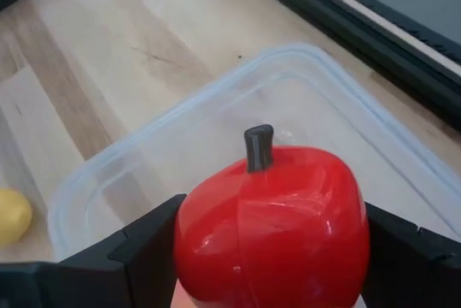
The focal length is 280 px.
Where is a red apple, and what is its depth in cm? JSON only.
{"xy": [271, 223], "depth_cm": 6.3}
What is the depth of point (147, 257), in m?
0.067
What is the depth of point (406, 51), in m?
0.202
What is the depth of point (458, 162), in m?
0.185
